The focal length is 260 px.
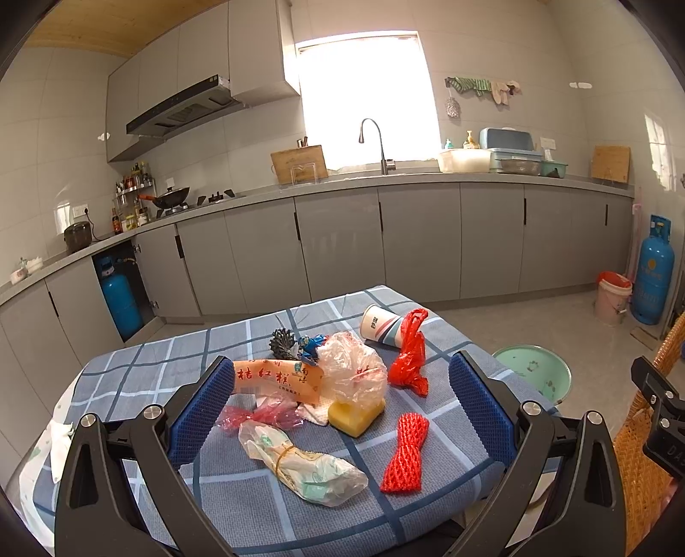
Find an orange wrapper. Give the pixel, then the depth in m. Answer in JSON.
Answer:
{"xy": [278, 378], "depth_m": 0.332}

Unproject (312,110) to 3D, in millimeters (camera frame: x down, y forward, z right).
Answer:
(-1204, 1585, -192)

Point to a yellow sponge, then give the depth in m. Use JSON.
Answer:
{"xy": [355, 418], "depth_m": 0.295}

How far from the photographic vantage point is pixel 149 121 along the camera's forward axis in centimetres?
126.4

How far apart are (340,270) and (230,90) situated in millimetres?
1374

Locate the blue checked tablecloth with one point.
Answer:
(265, 505)

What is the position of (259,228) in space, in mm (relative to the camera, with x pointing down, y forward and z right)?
(-289, 1377, -437)

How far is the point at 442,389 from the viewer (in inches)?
13.66

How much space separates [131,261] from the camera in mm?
1548

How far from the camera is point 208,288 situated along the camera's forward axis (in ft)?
5.13

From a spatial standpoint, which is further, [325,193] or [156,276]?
[156,276]

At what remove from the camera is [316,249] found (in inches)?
54.70

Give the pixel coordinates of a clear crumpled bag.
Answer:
(353, 371)

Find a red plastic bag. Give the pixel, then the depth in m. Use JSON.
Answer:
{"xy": [409, 356], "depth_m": 0.363}

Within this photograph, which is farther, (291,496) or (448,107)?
(448,107)

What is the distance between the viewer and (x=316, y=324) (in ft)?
1.87

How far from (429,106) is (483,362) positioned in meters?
1.79

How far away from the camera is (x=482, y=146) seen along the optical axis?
1414mm

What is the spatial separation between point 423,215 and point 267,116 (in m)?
1.35

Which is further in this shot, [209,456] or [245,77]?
[245,77]

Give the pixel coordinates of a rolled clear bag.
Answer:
(299, 462)

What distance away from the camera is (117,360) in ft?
1.55

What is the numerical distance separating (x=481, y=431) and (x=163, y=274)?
196.5 cm
